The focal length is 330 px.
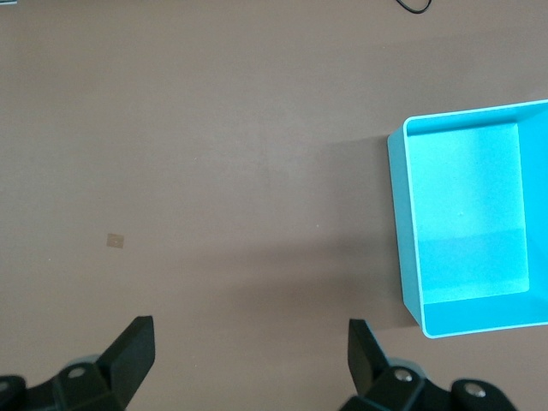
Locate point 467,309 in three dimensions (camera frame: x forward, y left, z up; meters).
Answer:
(0.536, -0.312, -0.168)

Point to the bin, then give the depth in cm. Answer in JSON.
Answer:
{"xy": [399, 223], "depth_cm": 54.2}

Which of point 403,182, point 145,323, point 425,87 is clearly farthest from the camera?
point 425,87

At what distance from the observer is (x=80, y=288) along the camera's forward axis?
1.908 ft

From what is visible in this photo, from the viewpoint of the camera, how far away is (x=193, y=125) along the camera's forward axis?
56.2 centimetres

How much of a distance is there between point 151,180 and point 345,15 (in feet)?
1.405

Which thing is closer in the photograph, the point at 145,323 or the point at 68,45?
the point at 145,323

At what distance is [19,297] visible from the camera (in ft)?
1.915

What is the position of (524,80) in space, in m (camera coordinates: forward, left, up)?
(0.551, -0.417, 0.213)

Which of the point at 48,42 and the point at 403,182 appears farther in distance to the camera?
the point at 48,42

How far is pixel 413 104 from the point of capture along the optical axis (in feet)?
1.824

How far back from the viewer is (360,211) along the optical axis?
0.568 meters

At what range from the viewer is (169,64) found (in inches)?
21.91

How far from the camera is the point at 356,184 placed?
56.5 centimetres

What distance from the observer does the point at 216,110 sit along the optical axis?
1.839 feet

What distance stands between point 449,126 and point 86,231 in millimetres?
639

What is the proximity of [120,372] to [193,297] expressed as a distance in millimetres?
482

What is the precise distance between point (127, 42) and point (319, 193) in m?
0.414
